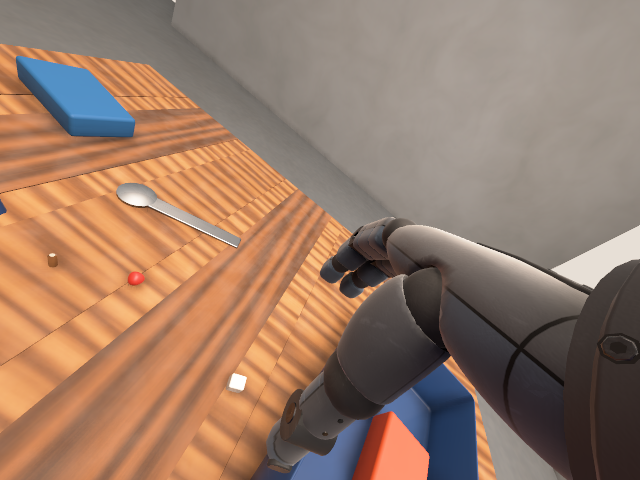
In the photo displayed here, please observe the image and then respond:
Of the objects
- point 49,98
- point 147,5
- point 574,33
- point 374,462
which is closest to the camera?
point 374,462

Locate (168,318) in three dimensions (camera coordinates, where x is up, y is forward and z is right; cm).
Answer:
(-13.6, 41.8, -26.3)

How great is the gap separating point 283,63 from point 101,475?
111.74 inches

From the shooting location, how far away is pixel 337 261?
16.8 cm

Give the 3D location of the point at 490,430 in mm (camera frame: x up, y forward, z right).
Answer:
(-1073, 1355, 960)

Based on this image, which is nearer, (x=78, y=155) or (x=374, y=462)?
(x=374, y=462)

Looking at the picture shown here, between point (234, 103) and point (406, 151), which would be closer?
point (234, 103)

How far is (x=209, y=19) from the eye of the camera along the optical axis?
2322 mm

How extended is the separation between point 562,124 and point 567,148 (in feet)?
0.69

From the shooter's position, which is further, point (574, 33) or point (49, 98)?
point (574, 33)

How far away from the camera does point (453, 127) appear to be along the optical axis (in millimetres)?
2168

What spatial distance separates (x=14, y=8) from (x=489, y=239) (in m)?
3.83

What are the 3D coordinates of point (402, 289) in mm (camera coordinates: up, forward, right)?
(-15, 71, 24)

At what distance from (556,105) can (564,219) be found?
1.03 metres

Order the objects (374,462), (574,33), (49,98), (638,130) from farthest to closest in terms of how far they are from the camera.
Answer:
(638,130) > (574,33) > (49,98) > (374,462)

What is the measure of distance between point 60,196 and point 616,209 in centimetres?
350.0

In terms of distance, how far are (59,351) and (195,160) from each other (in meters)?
0.56

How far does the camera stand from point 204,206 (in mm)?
628

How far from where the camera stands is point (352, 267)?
0.534ft

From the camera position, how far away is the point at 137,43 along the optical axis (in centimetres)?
180.6

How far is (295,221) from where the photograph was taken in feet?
2.70

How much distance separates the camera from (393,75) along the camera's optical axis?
2114mm

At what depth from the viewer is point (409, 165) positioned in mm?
2424
